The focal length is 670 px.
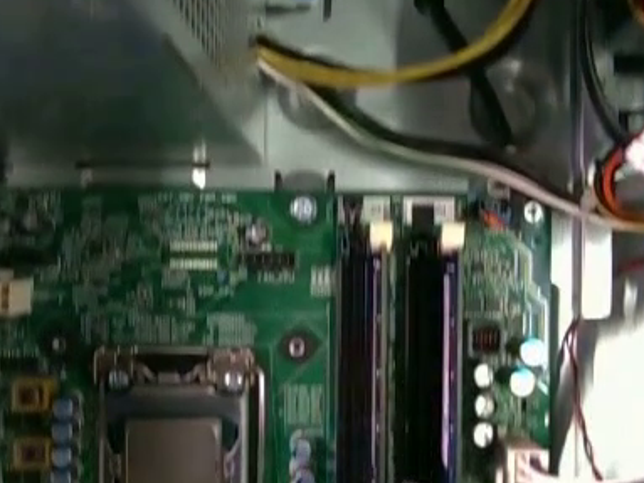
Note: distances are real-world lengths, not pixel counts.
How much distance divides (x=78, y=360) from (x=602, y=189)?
0.168 meters

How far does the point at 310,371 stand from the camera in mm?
210

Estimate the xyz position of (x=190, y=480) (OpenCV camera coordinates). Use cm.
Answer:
(-4.0, 7.4, 20.4)

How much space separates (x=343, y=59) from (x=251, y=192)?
5.5 centimetres

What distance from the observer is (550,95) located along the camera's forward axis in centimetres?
22.2

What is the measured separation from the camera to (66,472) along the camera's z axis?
20.8 centimetres

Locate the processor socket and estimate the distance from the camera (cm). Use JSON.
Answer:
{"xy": [175, 467], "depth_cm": 20.4}

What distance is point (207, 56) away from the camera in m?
0.130

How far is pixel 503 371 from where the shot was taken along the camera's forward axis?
0.205 metres

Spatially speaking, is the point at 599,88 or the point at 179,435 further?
the point at 179,435

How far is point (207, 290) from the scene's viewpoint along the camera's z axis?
21.2cm

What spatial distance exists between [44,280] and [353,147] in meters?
0.108

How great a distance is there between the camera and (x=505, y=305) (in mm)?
208

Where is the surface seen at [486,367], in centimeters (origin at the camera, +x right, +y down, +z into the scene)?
(4.9, 3.8, 19.7)

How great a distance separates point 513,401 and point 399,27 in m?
0.127

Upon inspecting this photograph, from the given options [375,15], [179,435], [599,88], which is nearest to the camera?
[599,88]

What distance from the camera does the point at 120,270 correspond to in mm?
213
